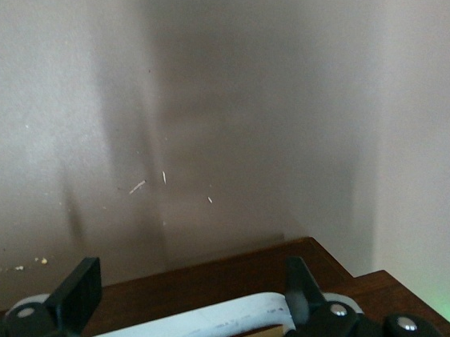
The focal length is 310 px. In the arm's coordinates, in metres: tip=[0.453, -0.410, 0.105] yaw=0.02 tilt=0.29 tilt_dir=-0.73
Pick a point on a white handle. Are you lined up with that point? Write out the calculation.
White handle: pixel (217, 319)
Where the gripper would land: (171, 183)
Gap right in the image ≈ 0.006 m
Gap up in the image ≈ -0.006 m
Image right, in the arm's axes = (cos(yaw), sin(yaw)) = (cos(0.02), sin(0.02)) = (1.000, 0.020)
Image up, in the arm's axes = (-sin(yaw), cos(yaw)) = (-0.020, 1.000)
Move = gap right · image right + gap up · image up = 0.006 · (1.000, 0.020) + (-0.006) · (-0.020, 1.000) = (0.006, -0.006) m
Goal = tip + move = (0.453, -0.410) + (0.006, -0.006) = (0.459, -0.416) m
Distance to move = √(0.006² + (-0.006)²) = 0.008 m
Lined up (within 0.02 m)? 0.008 < 0.02, so yes
